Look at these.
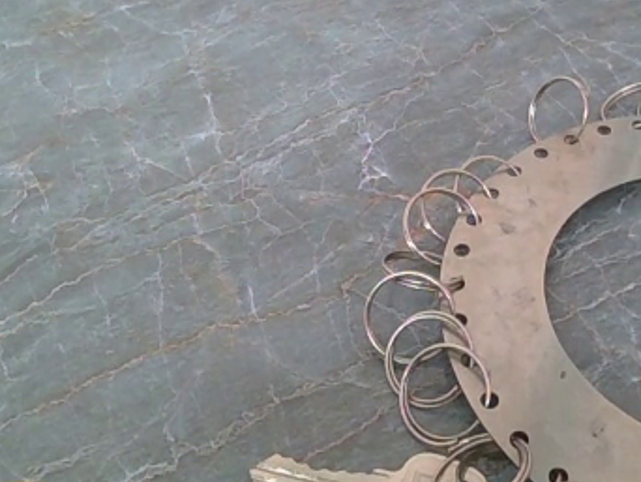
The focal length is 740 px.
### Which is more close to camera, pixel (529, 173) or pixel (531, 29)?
pixel (529, 173)

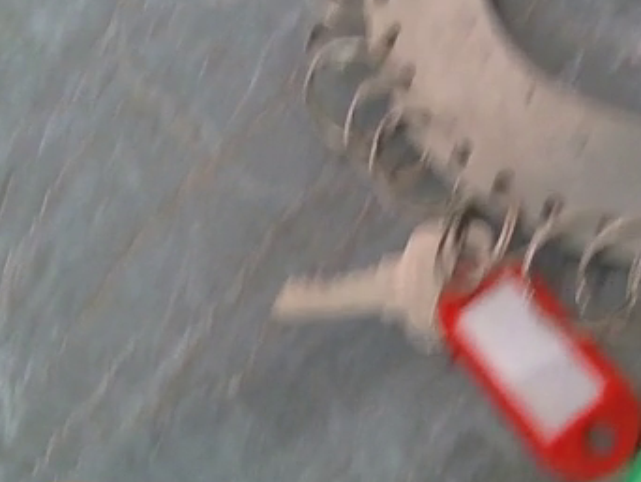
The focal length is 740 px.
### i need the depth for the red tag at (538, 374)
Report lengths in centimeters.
13.8 cm

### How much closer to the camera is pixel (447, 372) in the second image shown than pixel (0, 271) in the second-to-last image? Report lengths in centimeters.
7.6 cm

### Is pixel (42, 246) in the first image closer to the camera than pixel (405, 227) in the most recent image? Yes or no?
no

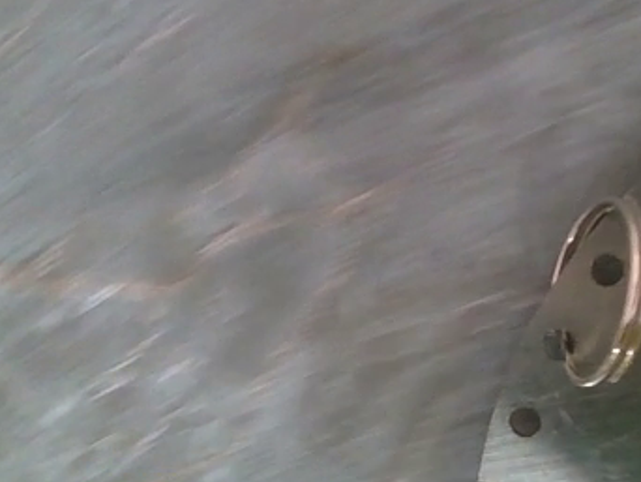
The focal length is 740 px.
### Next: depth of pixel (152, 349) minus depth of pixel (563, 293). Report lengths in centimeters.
3.1 cm

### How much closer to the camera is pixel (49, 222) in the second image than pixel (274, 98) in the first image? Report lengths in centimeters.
4.5 cm

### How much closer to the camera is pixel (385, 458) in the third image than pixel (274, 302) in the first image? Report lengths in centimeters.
9.3 cm

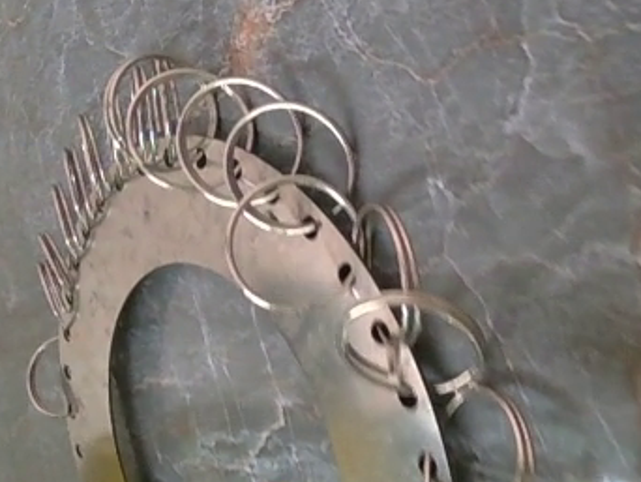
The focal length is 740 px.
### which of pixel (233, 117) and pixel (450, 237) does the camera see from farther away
pixel (233, 117)

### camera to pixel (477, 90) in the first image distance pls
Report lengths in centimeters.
24.9 cm

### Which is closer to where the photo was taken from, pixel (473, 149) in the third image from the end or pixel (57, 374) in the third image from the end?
pixel (473, 149) in the third image from the end

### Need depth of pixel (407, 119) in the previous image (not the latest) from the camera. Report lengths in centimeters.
10.2 cm

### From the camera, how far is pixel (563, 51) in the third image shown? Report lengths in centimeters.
9.2 cm

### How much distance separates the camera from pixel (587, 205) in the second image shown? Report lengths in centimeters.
14.3 cm

